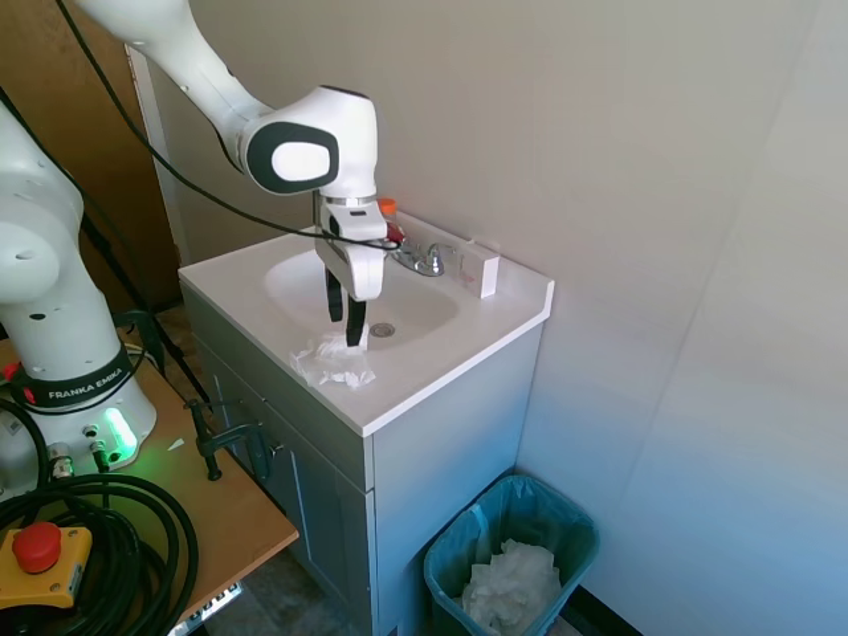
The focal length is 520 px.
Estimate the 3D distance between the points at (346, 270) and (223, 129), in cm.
24.1
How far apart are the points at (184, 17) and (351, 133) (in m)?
0.209
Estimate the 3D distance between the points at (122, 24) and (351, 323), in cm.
42.8
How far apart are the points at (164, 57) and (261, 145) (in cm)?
14.3
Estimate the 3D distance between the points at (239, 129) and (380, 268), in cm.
24.6
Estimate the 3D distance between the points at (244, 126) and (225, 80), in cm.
6.8
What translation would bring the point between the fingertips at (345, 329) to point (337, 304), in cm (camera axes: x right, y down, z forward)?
-1.6, -4.0, 2.1
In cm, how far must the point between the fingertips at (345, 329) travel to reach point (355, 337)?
5.0
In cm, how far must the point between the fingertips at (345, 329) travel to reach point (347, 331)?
5.3
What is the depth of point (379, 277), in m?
0.690
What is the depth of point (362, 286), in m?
0.683
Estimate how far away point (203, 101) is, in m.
0.648
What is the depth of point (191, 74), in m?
0.624
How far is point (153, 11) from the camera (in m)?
0.497
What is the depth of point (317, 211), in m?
0.706
